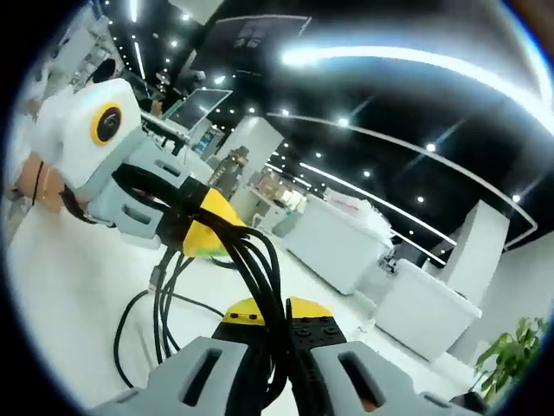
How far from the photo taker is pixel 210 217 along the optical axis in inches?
5.05

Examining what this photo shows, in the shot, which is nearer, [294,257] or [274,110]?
[294,257]

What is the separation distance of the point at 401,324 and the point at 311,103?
3788 millimetres

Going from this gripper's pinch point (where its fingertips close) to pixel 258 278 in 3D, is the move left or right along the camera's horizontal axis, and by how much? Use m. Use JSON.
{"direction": "left", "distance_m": 0.026}

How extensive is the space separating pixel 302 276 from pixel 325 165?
4947 mm

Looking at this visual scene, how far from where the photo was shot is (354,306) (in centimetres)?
58.9

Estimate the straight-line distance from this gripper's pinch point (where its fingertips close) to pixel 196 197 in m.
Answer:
0.103

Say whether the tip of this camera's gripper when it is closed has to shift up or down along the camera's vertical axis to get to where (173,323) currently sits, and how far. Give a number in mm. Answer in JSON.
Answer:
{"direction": "down", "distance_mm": 75}

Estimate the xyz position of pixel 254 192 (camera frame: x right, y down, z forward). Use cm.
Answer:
(-66.0, -34.9, 394.4)

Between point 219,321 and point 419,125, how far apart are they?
300.7 cm

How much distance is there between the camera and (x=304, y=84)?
9.208 ft

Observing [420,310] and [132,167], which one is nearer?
[132,167]

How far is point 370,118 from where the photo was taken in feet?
8.496

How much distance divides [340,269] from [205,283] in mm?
544

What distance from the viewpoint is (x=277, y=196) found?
4490 mm

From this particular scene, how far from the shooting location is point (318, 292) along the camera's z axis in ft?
1.784

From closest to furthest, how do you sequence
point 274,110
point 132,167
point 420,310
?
1. point 132,167
2. point 420,310
3. point 274,110

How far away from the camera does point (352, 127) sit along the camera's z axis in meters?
2.875

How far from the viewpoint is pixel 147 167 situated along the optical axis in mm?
115

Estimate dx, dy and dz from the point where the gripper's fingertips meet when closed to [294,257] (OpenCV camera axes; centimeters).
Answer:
(3.1, 16.4, 67.2)

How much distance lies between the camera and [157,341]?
111mm

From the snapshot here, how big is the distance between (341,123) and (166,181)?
11.370 ft

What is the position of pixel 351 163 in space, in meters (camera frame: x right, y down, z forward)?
(1.720, -1.175, 4.418)

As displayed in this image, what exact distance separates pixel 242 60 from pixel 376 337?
112.8cm

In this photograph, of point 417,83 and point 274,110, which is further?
point 274,110

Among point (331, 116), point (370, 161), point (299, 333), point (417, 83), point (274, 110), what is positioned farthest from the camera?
point (274, 110)

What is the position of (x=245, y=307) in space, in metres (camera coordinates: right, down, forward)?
(-0.021, 0.053, 0.086)
